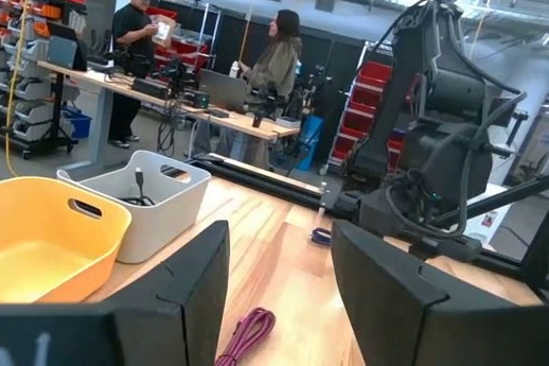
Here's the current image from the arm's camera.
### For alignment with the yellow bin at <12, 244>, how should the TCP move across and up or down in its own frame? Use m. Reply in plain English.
Aligning the claw with the yellow bin at <12, 244> in gripper coordinates takes 0.275 m to the left and 0.141 m down.

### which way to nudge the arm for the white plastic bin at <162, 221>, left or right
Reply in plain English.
The side of the gripper that the white plastic bin at <162, 221> is on is the left.

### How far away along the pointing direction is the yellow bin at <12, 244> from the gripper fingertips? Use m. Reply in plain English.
Counting only the direction the gripper points, the yellow bin at <12, 244> is ahead of the jaw tips by 0.229 m.

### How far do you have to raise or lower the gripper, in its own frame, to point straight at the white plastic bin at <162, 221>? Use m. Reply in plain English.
The up/down move of the end effector in its own frame that lines it up with the white plastic bin at <162, 221> is 0.140 m down.

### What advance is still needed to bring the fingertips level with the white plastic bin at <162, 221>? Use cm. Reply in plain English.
The remaining forward travel before the fingers are even with the white plastic bin at <162, 221> is 28.5 cm.

